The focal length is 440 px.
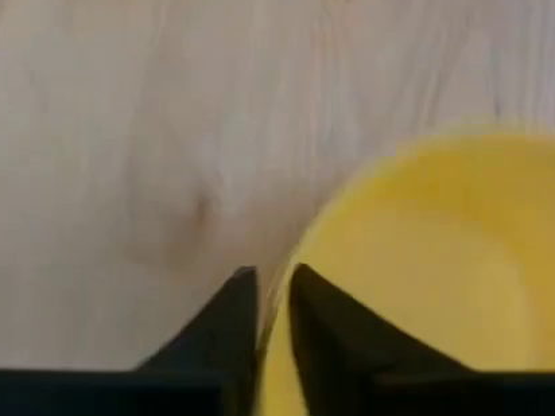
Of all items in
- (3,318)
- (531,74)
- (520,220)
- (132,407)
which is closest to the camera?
(132,407)

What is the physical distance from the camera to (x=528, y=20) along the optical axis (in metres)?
0.170

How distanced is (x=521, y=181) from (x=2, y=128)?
0.495 feet

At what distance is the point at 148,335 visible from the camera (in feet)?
0.415

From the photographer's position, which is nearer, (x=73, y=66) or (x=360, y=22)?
(x=73, y=66)

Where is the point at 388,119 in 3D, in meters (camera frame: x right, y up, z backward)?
(0.037, 0.030, -0.152)

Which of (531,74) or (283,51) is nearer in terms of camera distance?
(283,51)

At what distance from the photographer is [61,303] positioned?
121mm

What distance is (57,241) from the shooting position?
121mm

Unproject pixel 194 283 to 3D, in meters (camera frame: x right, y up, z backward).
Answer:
(-0.025, -0.023, -0.131)

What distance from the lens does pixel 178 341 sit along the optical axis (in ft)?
0.215

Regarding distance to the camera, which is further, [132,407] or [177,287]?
[177,287]

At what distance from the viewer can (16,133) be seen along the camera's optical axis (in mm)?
121

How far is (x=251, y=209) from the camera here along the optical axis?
0.451 ft

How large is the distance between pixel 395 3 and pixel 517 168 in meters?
0.070

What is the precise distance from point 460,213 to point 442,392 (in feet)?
0.352

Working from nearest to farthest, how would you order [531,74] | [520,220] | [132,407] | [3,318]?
[132,407] → [3,318] → [520,220] → [531,74]

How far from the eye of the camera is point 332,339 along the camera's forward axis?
7.3 cm

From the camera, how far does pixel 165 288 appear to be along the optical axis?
5.07 inches

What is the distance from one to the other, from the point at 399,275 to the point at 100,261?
9.1cm

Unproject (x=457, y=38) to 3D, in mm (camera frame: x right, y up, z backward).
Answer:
(62, 60, -162)

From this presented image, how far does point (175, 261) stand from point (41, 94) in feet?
0.211

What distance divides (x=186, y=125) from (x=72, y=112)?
0.113 ft
